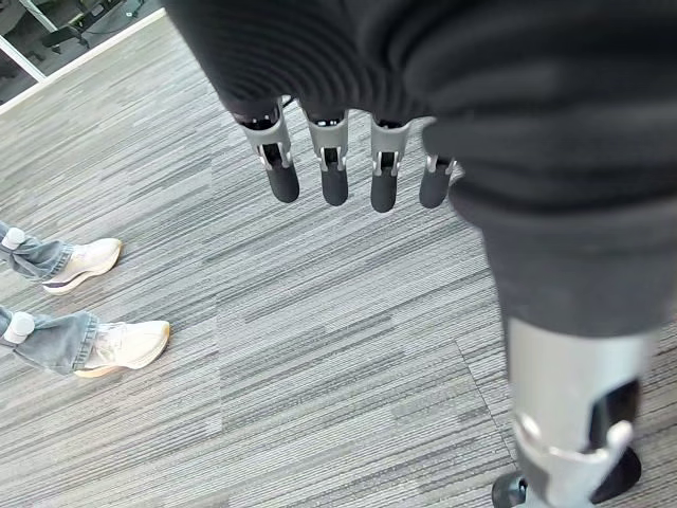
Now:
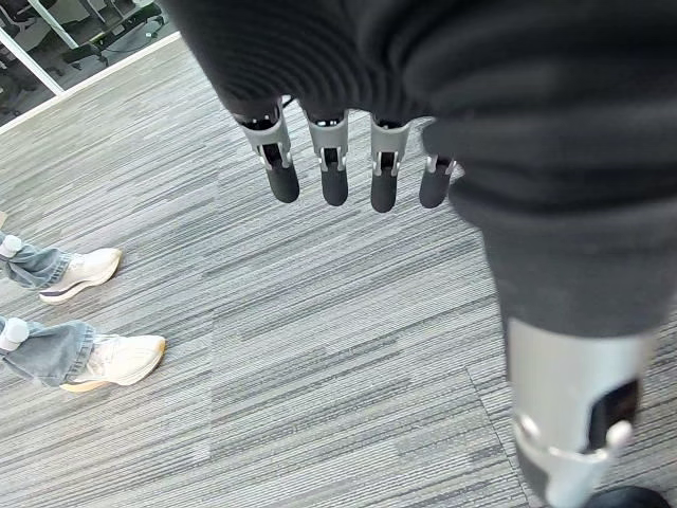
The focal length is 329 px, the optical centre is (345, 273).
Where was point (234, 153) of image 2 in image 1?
[225, 139]
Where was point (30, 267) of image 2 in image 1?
[33, 258]
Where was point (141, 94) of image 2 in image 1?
[126, 79]
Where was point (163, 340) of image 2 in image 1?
[168, 325]
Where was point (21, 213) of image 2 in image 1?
[15, 205]
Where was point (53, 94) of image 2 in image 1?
[35, 81]
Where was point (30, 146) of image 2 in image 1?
[16, 136]
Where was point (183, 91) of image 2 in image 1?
[169, 74]
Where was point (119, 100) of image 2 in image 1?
[103, 85]
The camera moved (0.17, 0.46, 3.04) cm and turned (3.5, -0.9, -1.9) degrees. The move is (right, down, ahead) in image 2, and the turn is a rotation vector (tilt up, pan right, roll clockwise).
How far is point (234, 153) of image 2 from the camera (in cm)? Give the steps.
Match in image 1: (225, 139)
Lens distortion: small
Without the rotation = (225, 139) rotated by (-3.5, 0.9, 1.9) degrees = (238, 159)
Disparity in y = 159 − 153 = 6 px, too small to triangulate
Estimated depth ≈ 92.9 cm
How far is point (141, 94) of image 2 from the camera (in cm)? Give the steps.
Match in image 1: (126, 79)
Lens distortion: small
Without the rotation = (126, 79) rotated by (-3.5, 0.9, 1.9) degrees = (146, 100)
Disparity in y = 100 − 94 = 6 px, too small to triangulate
Estimated depth ≈ 136.0 cm
